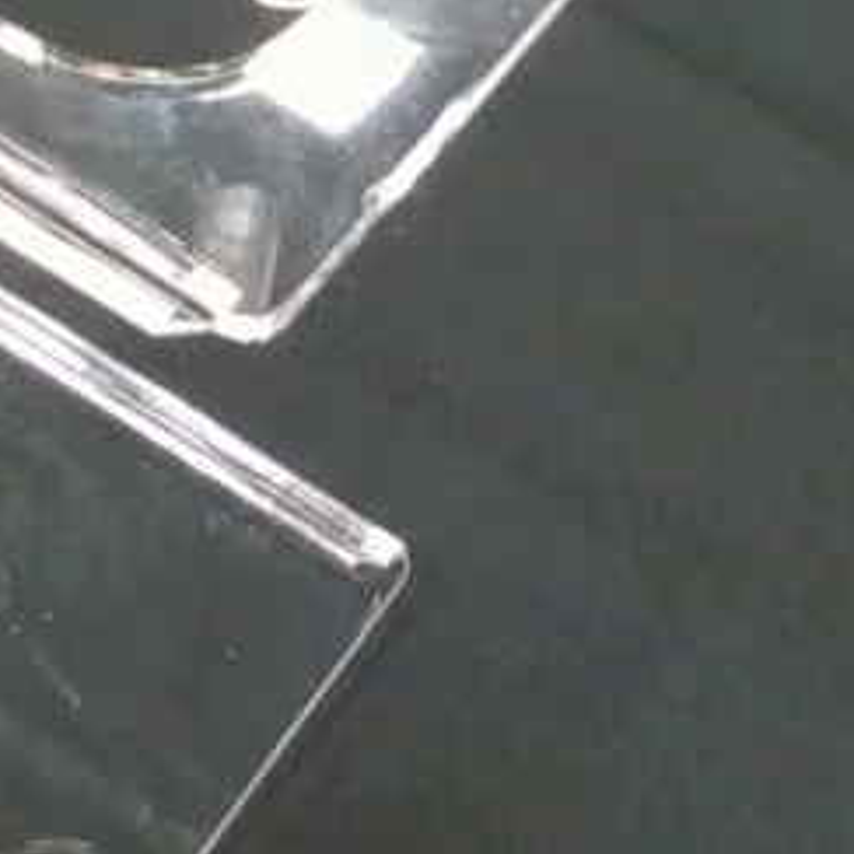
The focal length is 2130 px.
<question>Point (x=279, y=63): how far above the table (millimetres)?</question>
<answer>approx. 187 millimetres</answer>
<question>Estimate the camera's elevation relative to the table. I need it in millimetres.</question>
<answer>approx. 369 millimetres</answer>
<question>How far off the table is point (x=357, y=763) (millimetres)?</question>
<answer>approx. 0 millimetres</answer>
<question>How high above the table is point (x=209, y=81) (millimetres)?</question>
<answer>approx. 187 millimetres</answer>
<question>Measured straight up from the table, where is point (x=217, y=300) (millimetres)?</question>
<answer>approx. 186 millimetres</answer>
